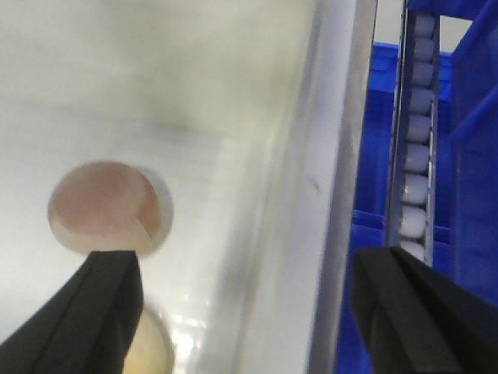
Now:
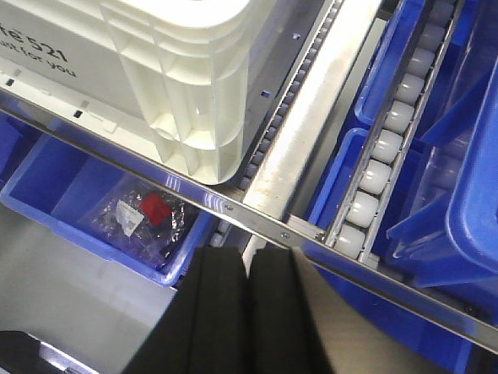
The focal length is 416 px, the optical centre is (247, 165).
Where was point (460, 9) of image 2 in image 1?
[435, 153]
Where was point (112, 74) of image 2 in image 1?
out of view
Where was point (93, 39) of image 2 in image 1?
out of view
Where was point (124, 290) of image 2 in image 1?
out of view
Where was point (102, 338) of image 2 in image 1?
out of view
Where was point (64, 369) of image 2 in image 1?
out of view
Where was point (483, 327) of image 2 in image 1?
out of view
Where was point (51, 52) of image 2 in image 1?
out of view
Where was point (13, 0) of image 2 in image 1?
out of view
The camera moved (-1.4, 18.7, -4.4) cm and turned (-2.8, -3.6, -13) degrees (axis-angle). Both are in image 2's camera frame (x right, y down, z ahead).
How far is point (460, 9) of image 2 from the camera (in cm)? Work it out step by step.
Match in image 1: (435, 153)
Lens distortion: small
Corrected for the turn = (435, 153) rotated by (2.8, 3.6, 13) degrees = (467, 179)
Disparity in y = 179 - 9 = 170 px
Pixels from centre = 179 - 165 = 14 px
Depth = (focal length · move down - pixels from centre · move ahead) / disparity = (416 · 18.7 - 14 · (-4.4)) / 170 = (7779.2 - (-61.6)) / 170 = 7840.8 / 170 = 46.1 cm
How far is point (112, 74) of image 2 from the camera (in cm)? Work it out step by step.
Match in image 1: out of view, so can't triangulate
Depth by eye ≈ 26.3 cm
